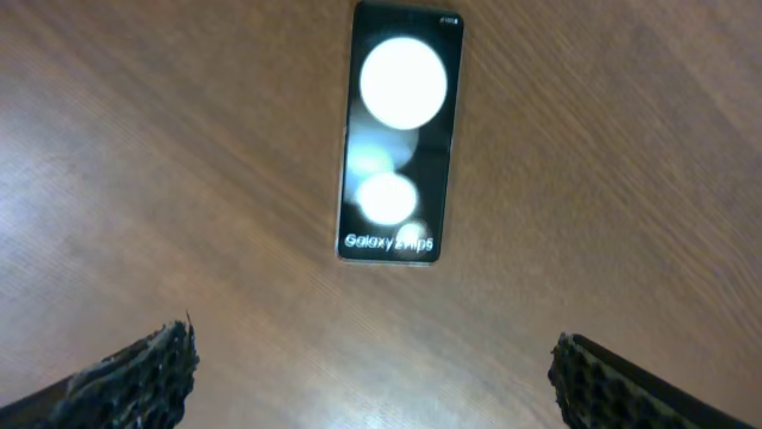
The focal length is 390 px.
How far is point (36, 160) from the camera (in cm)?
23.2
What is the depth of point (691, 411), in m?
0.06
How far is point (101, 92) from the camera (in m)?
0.23
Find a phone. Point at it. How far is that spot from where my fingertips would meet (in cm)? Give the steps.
Where the fingertips would meet: at (377, 352), depth: about 9.5 cm
Phone: at (406, 36), depth: about 24.7 cm
Forward = object depth - fingertip depth = 24.7 - 9.5 = 15.2 cm
Right of the fingertips: about 1.7 cm
Down from the fingertips: about -14.9 cm
Total distance = sqrt(forward^2 + right^2 + down^2) = sqrt(15.2^2 + 1.7^2 + (-14.9)^2) = 21.4 cm
